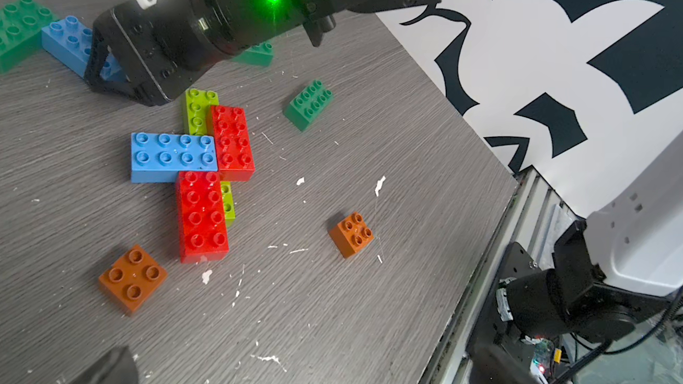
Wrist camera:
**Question:** With y measured upward from the image's bottom edge, which of the red lego brick at (199,186) or the orange-brown square brick at (136,275) comes first when sorting by y ascending?
**Answer:** The orange-brown square brick

**Question:** Suppose the left side of the image were blacked out. Would the orange-brown square brick at (136,275) be hidden?
**Answer:** Yes

**Question:** Which sideways error, right or left from the camera's view, does the gripper have when the red lego brick at (199,186) is the reference?
**Answer:** Right

**Question:** If this photo were mirrored side-to-side, on which side of centre would the red lego brick at (199,186) be: right or left?
**Answer:** Right

**Question:** Pulling the blue brick at (164,153) toward the side edge of the photo it's farthest from: left or right?
**Answer:** Right

